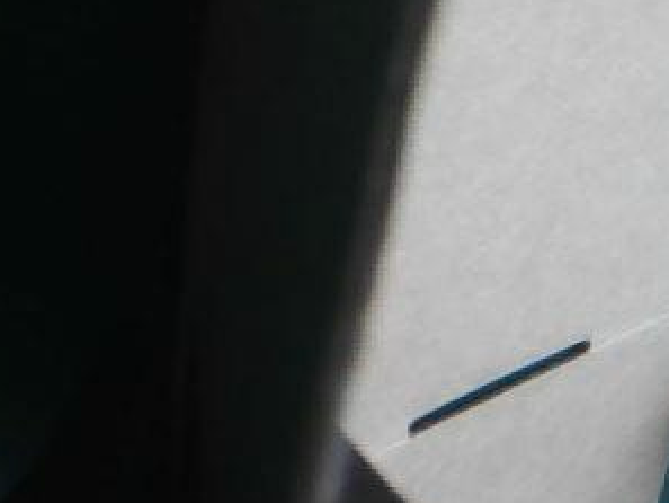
Query: Point <50, 501> and point <106, 316>: which of them is farther from the lens?
Result: point <106, 316>
Query: What is the depth value of point <97, 479>?
Result: around 0.086 meters
Query: Judge whether point <125, 447> lies more than 0.043 meters away from the camera. True or false?
Result: true
Query: Distance from point <111, 425> to point <97, 479>?
Result: around 0.008 meters
